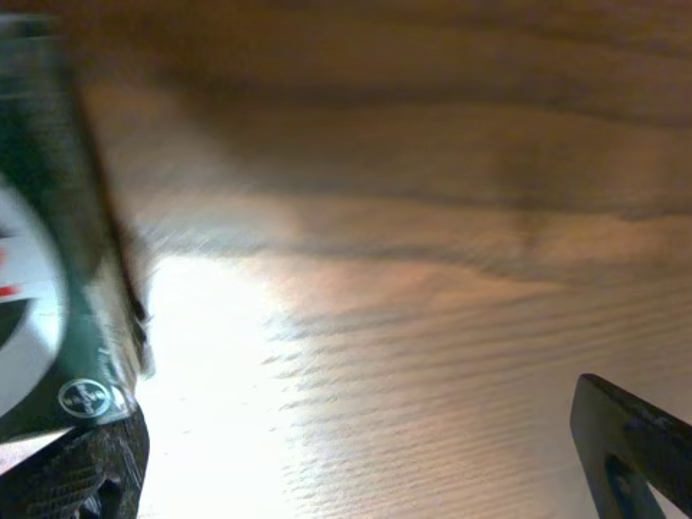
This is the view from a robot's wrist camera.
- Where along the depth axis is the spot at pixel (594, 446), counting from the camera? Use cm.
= 8.8
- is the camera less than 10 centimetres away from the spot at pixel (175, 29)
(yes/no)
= Yes
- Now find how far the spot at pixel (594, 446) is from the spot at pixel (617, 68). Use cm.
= 8.6
